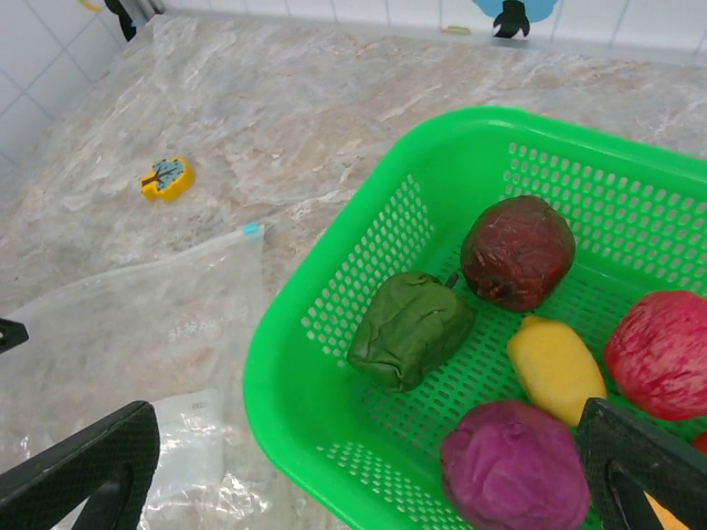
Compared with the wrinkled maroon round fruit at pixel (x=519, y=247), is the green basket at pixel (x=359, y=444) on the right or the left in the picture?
left
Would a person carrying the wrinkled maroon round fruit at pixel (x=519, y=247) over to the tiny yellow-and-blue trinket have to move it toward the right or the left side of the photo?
left
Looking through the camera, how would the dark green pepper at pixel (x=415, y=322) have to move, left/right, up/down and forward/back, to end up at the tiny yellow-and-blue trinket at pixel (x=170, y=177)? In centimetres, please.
left: 23 / up: 13 / forward: 18
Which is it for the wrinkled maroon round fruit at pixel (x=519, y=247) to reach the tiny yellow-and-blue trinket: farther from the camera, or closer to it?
farther
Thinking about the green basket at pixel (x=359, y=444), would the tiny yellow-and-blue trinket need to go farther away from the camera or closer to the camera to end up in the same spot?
closer
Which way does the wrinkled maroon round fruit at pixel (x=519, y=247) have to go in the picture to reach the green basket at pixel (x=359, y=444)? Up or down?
down
